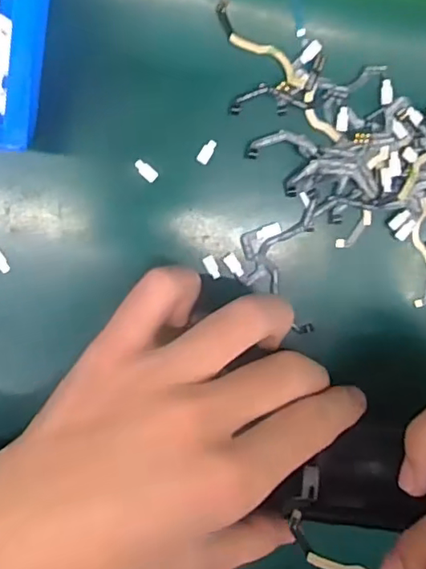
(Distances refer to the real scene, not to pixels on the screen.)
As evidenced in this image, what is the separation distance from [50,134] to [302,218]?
0.377 ft

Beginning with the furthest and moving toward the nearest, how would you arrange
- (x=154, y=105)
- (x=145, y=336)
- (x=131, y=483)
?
(x=154, y=105), (x=145, y=336), (x=131, y=483)

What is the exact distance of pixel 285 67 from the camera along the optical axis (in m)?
0.237

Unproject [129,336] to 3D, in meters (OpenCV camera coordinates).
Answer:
(-0.031, 0.019, 0.209)

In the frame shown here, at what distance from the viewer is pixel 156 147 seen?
0.768ft

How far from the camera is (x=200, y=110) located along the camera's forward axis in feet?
0.767

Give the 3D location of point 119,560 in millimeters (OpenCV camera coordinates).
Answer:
(-32, 93, 195)

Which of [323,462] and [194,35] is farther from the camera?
[323,462]

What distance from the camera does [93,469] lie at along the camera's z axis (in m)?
0.193

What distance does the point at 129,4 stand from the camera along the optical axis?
8.57 inches

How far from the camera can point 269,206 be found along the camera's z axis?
0.247 metres

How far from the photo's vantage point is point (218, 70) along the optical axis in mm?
231

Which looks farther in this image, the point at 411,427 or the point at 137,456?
the point at 411,427

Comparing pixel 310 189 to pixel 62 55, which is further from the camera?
pixel 310 189

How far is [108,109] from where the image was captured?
0.742 ft

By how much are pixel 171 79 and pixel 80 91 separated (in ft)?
0.124

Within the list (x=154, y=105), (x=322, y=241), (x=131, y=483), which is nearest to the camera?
(x=131, y=483)

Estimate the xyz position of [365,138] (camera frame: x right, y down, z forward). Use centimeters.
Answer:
(6.8, -6.5, 24.6)

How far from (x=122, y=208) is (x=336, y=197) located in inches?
3.77

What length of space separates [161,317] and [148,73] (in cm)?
10.1

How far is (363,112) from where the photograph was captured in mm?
250

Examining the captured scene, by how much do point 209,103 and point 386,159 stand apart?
0.084 metres

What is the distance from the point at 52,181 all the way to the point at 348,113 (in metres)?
0.134
